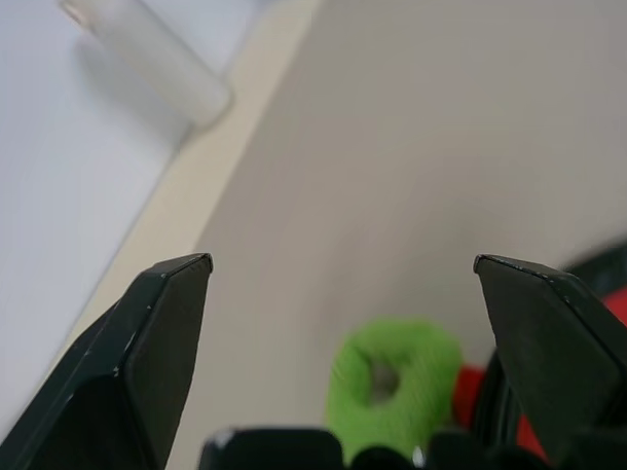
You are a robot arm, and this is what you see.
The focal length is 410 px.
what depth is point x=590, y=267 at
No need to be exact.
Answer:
16 centimeters.
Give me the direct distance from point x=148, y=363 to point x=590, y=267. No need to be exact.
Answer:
17 centimeters.
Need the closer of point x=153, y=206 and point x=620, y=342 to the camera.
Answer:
Point x=620, y=342.
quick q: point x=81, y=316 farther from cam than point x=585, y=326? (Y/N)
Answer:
Y.
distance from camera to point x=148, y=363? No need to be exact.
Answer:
6 centimeters.
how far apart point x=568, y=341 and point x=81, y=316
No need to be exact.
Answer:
58 centimeters.
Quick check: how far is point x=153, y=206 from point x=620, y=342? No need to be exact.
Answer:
62 centimeters.
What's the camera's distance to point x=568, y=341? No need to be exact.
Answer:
7 centimeters.
